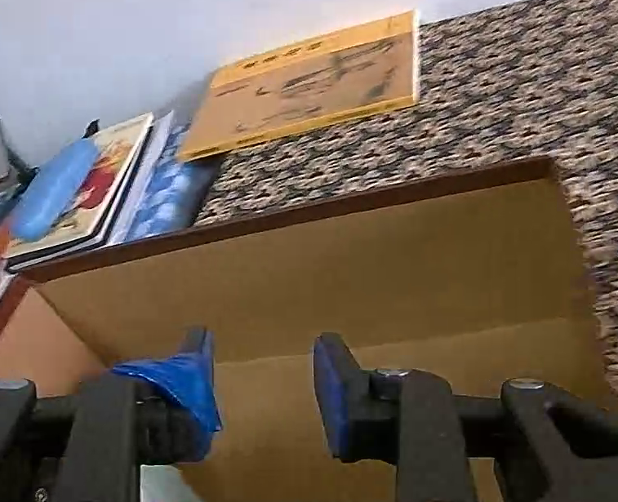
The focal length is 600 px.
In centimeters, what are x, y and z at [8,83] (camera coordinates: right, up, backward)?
(-44.8, 24.4, -80.5)

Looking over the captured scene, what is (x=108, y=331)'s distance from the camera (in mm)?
389

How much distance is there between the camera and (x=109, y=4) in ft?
2.27

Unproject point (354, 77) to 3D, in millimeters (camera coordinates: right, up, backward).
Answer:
(46, 171, -585)

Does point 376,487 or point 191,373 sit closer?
point 191,373

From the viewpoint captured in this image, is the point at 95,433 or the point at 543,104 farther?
the point at 543,104

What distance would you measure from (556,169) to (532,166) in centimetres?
1.1

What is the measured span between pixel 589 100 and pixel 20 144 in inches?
32.20

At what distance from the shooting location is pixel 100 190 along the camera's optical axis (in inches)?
25.02

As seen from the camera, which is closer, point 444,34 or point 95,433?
point 95,433

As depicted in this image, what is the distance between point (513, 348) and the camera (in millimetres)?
320

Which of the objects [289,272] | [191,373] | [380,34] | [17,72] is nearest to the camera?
[191,373]

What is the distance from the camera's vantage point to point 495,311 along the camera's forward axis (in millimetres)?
323

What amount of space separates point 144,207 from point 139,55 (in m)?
0.25

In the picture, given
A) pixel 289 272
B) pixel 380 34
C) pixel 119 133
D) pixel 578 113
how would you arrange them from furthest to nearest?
pixel 119 133
pixel 380 34
pixel 578 113
pixel 289 272

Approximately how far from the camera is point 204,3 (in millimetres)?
676

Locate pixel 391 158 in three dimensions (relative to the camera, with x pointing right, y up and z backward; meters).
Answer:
(0.067, 0.074, -0.488)

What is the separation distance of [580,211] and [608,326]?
9.5cm

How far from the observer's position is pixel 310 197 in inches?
19.39

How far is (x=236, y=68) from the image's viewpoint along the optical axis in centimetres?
70.9

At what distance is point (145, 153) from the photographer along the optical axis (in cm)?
68.8

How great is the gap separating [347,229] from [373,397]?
0.20 metres

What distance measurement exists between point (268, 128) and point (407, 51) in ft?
0.53
